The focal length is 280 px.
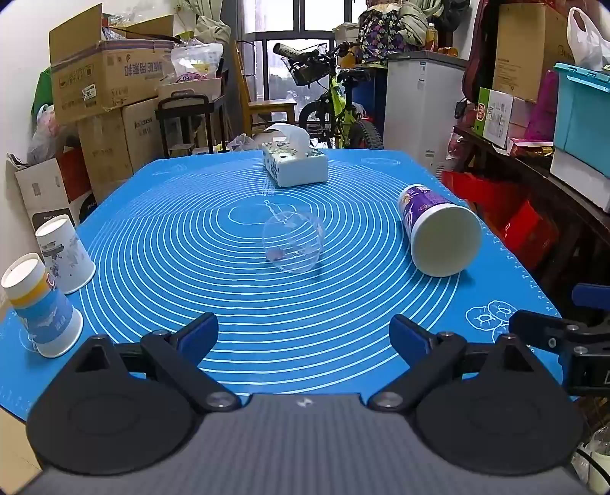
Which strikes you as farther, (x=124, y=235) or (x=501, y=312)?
(x=124, y=235)

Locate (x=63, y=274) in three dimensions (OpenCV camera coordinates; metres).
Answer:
(-0.280, 0.029, 0.240)

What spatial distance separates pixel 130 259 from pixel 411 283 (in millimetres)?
333

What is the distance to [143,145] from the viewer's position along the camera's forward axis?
817 millimetres

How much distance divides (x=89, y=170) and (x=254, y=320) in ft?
3.246

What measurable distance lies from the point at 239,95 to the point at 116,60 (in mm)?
1281

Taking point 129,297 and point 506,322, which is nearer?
point 506,322

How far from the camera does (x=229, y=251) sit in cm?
32.4

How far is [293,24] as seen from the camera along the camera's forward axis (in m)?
2.311

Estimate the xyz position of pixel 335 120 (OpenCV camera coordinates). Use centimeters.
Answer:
(13.0, -57.2, 116.4)

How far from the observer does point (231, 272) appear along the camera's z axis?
29.5 cm

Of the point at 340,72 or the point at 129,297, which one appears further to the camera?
the point at 340,72

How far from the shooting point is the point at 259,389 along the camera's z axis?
0.609 ft

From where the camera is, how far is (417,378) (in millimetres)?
67

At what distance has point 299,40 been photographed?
7.919 feet

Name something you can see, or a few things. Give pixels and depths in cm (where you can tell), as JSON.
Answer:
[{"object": "clear plastic cup", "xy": [292, 244]}, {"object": "bicycle", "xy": [336, 103]}, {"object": "white cabinet", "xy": [423, 107], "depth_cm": 122.8}, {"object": "white tissue box", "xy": [296, 162], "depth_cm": 45.5}, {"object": "blue mat", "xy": [191, 248], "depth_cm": 33.3}]

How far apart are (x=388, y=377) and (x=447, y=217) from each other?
0.159 m

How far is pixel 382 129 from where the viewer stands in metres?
1.893
